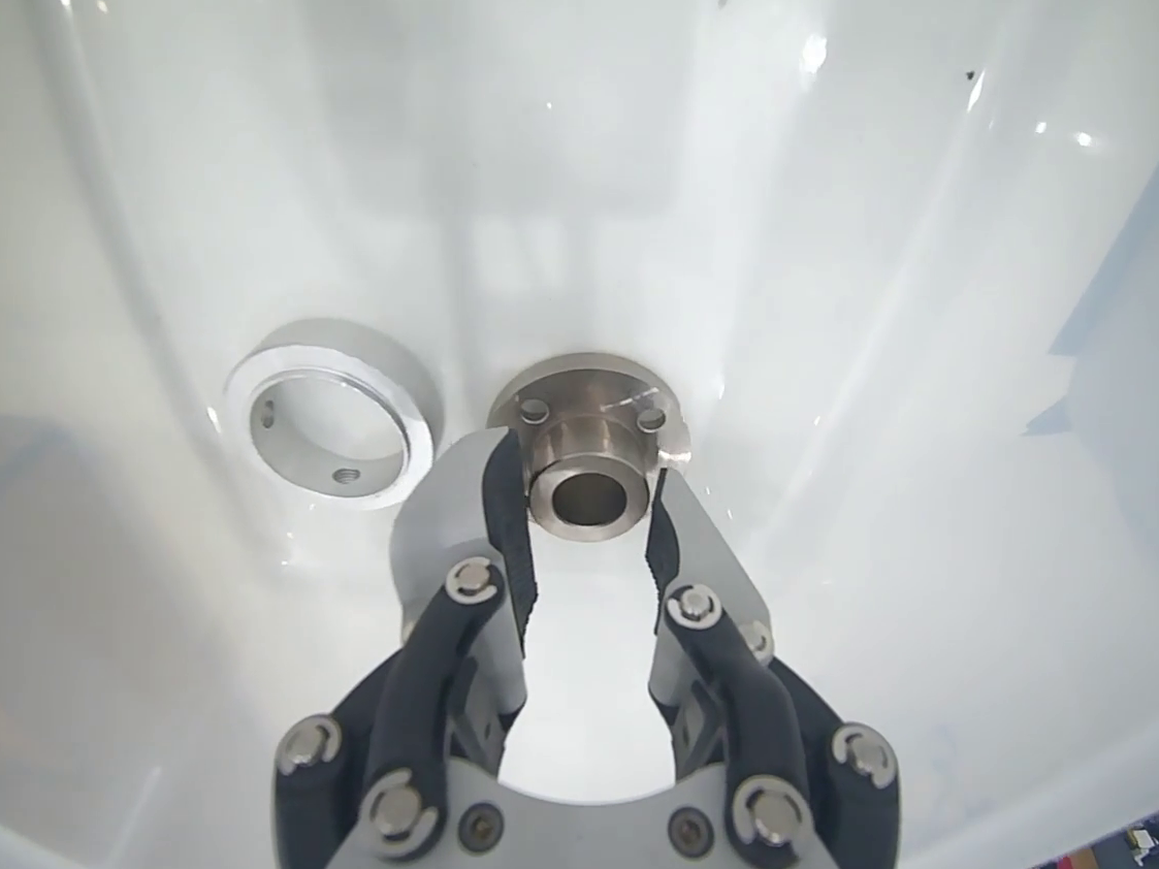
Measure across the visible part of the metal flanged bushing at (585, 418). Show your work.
Physical size: about 4.7 cm
Opposite edges: (556, 357), (635, 524)
Size in pixels = sqrt((635 - 556)^2 + (524 - 357)^2) = 185 px
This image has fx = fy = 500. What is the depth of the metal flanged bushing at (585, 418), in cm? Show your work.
Depth = focal length * physical size / size in pixels = 500 * 4.7 / 185 = 12.7 cm
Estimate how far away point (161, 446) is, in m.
0.132
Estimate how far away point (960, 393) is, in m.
0.131
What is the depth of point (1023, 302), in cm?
11.5
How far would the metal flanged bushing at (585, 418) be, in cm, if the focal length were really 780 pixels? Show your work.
Depth = focal length * physical size / size in pixels = 780 * 4.7 / 185 = 19.8 cm
